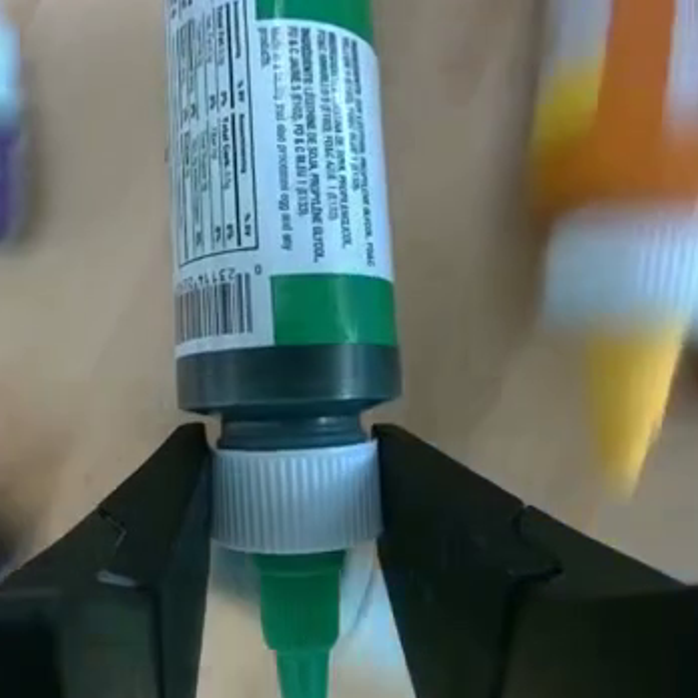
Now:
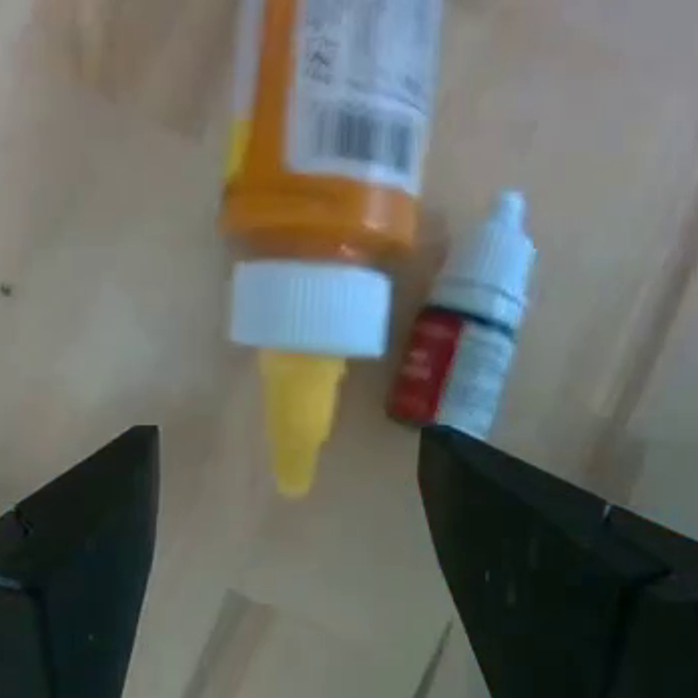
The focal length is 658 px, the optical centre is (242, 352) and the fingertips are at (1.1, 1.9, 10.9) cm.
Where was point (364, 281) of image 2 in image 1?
out of view
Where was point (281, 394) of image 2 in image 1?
[612, 368]
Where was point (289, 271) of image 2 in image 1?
[636, 235]
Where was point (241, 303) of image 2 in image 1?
[566, 270]
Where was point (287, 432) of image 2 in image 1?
[618, 409]
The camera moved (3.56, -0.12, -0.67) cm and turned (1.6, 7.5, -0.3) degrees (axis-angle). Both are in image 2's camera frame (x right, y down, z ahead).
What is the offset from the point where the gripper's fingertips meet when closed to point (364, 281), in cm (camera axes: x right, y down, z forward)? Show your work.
In image 1: out of view, so can't triangulate
Depth by eye ~ 10.9 cm
Right of the camera = (x - centre x) * depth / focal length = (364 - 242) * 10.9 / 658 = 2.0 cm
Down from the camera = (y - centre y) * depth / focal length = (281 - 352) * 10.9 / 658 = -1.2 cm
Offset = (right, down, depth) - fingertips = (2.0, -1.2, 10.9) - (1.1, 1.9, 10.9) = (0.9, -3.1, 0.0) cm
Between the fingers? no
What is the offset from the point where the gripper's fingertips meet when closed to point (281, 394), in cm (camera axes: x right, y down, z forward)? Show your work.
In image 1: (612, 368)
Lens distortion: small
Without the rotation = (612, 368) rotated by (-1.6, -7.5, 0.3) degrees = (506, 386)
Parallax in x = 506 - 281 = 225 px
Pixels from centre = 506 - 242 = 264 px
Depth = (focal length * move right - pixels from centre * move ahead) / parallax = (658 * 3.56 - 264 * (-0.67)) / 225 = (2342.48 - (-176.88)) / 225 = 2519.36 / 225 = 11.2 cm
Right of the camera = (x - centre x) * depth / focal length = (281 - 242) * 11.2 / 658 = 0.7 cm
Down from the camera = (y - centre y) * depth / focal length = (394 - 352) * 11.2 / 658 = 0.7 cm
Offset = (right, down, depth) - fingertips = (0.7, 0.7, 11.2) - (1.1, 1.9, 10.9) = (-0.4, -1.2, 0.3) cm
Between the fingers? maybe
